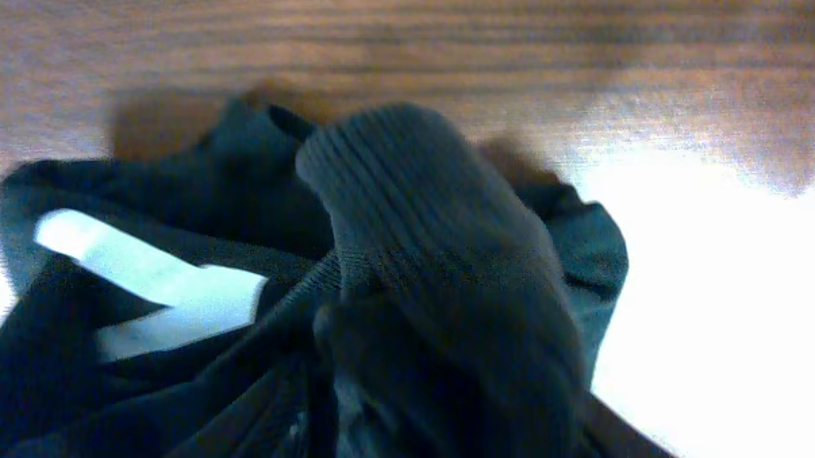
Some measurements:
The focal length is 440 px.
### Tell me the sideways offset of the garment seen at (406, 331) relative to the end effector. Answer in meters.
0.002 metres left.

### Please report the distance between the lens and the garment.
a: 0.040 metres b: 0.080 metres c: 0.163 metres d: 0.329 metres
b

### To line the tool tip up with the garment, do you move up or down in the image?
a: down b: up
b

